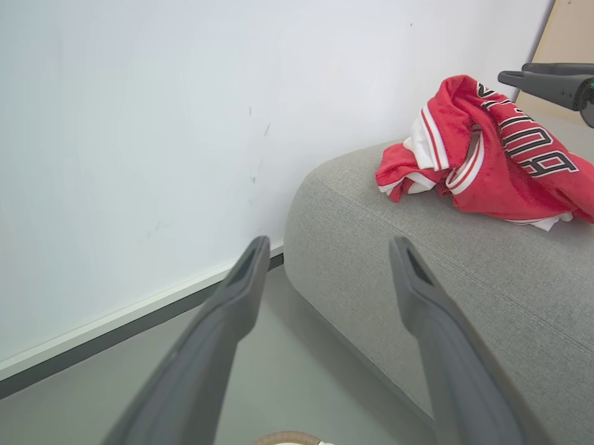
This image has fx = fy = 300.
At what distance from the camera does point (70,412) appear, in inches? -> Approximately 17.9 in
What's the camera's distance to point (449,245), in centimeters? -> Approximately 33.9 cm
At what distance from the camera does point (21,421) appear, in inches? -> Approximately 17.2 in
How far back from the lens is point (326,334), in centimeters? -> Approximately 59.1 cm
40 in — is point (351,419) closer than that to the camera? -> Yes
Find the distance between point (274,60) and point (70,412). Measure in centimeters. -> Approximately 63.2 cm
